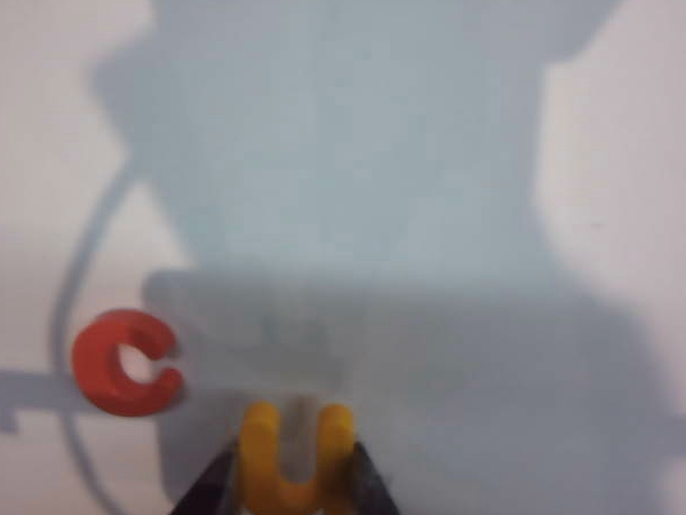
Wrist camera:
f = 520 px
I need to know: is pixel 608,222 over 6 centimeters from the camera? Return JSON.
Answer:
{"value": true}
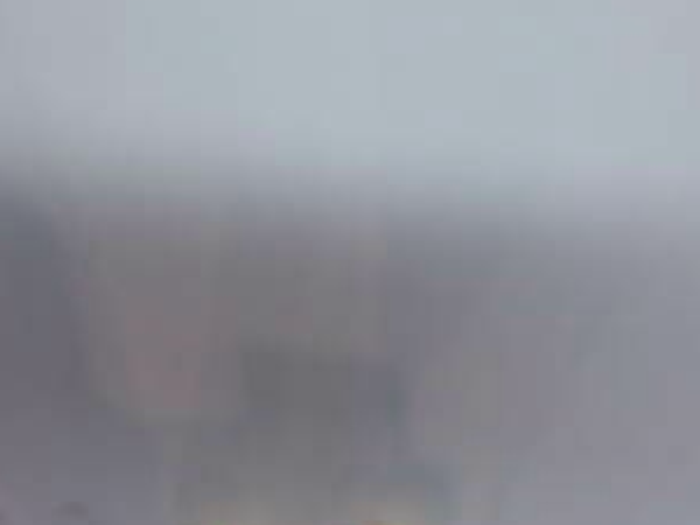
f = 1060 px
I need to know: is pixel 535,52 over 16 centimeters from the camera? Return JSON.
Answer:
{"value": false}
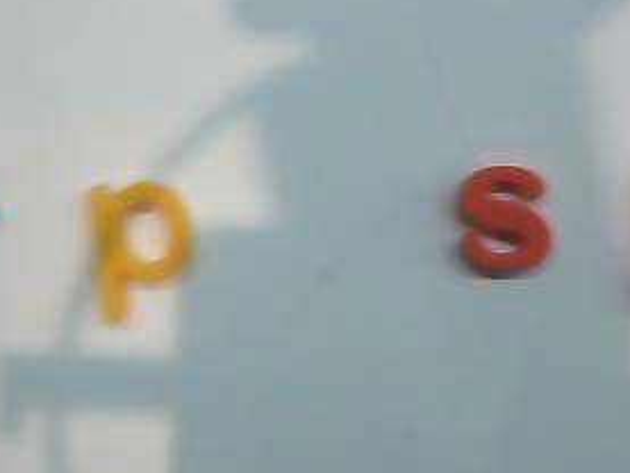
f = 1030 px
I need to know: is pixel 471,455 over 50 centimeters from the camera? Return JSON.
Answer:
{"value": false}
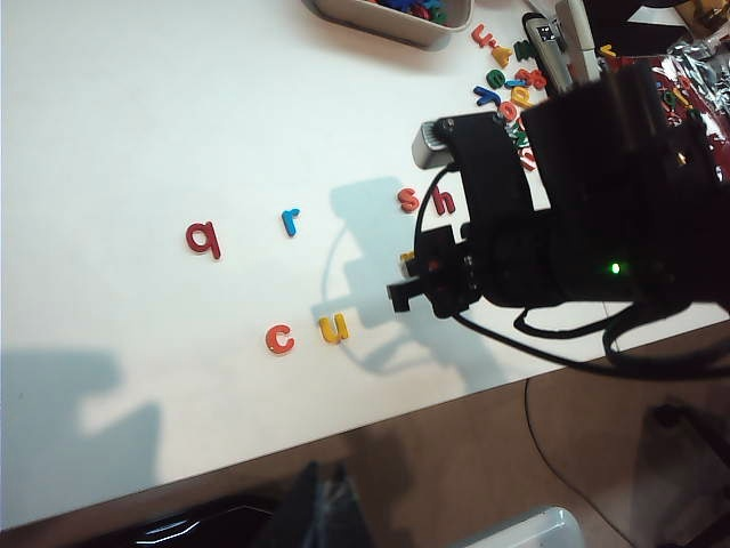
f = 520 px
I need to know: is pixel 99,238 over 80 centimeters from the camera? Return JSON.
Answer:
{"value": false}
